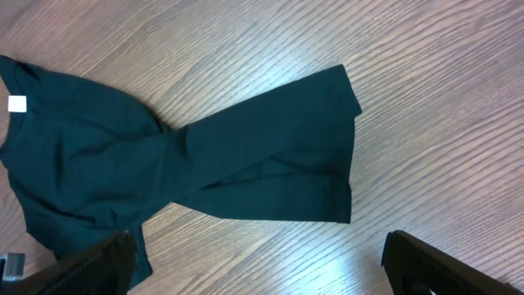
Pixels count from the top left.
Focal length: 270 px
Q1. lateral offset of the fabric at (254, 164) from the gripper fingers? No need to be exact.
A1. I'd say 10 millimeters to the left.

Q2. Give the along-axis distance from the fingertip plane to the fabric. No need to be exact.
A2. About 278 millimeters along the axis.

